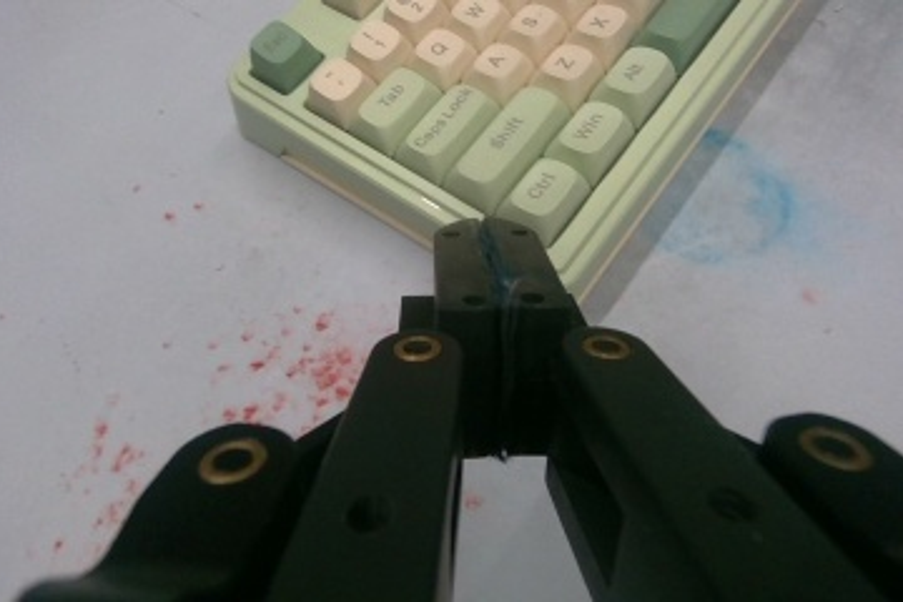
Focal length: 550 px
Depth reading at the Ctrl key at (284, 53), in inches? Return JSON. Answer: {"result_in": 6.9}
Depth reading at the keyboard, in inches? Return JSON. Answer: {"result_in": 6.2}
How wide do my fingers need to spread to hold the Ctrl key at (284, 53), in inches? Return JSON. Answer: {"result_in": 0.8}
